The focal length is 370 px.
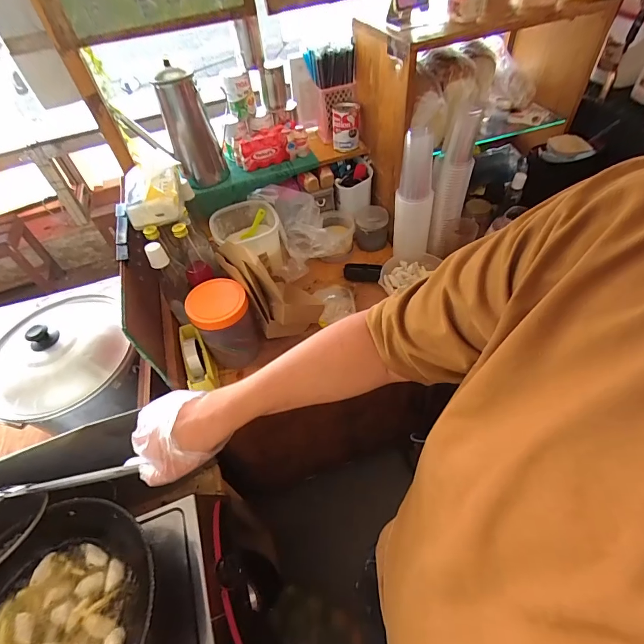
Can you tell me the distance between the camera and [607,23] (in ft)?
2.691

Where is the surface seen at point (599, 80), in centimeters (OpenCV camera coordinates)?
(70.0, -61.0, 93.2)

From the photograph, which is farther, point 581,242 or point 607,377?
point 581,242

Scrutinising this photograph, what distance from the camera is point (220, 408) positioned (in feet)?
1.408

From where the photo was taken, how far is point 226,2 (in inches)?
26.75

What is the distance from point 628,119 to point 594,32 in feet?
0.691

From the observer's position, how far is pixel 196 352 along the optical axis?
795 millimetres

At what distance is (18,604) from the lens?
0.563 metres

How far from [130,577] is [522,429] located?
2.133 feet

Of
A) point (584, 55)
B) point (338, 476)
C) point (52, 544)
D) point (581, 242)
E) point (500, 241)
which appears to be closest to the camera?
point (581, 242)

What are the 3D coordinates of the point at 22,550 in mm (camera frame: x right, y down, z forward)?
(-475, 362, 586)

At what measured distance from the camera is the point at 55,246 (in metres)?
2.349

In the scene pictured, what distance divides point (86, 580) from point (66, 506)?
0.118 meters

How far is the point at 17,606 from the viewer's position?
562mm

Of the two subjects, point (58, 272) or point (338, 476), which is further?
point (58, 272)

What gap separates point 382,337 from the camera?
0.411m

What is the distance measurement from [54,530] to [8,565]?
7.0 cm

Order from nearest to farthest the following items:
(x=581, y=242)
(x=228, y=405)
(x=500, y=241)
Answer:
(x=581, y=242)
(x=500, y=241)
(x=228, y=405)

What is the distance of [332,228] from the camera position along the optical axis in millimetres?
1039

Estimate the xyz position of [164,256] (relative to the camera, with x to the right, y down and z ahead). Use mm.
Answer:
(-322, -134, 755)

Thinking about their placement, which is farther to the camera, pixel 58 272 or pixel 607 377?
pixel 58 272

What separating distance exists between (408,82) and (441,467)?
76.1cm

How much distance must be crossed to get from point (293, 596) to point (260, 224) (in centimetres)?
93.5
